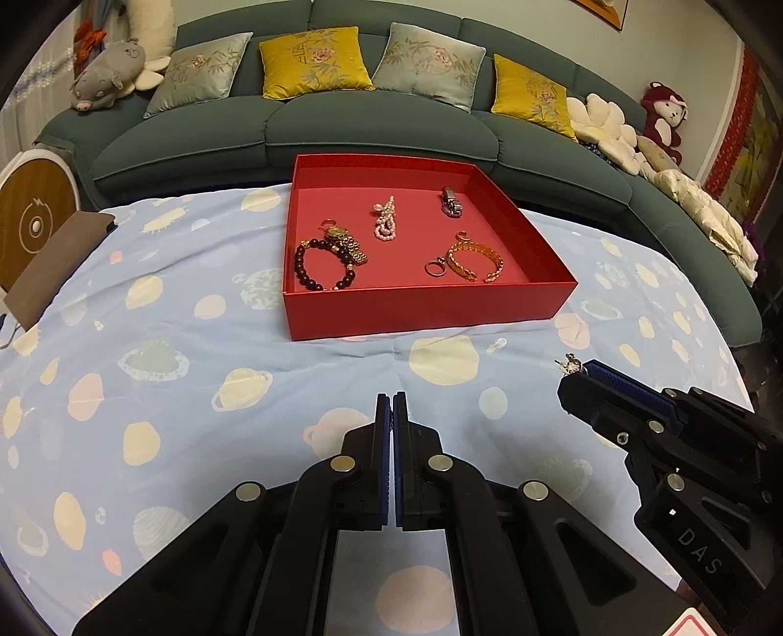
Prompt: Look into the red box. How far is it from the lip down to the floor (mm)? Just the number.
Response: 47

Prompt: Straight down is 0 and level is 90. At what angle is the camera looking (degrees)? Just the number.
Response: 40

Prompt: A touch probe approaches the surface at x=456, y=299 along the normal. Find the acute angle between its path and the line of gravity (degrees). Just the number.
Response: 90

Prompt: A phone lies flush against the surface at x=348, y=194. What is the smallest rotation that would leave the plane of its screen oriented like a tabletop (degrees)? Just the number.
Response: 4

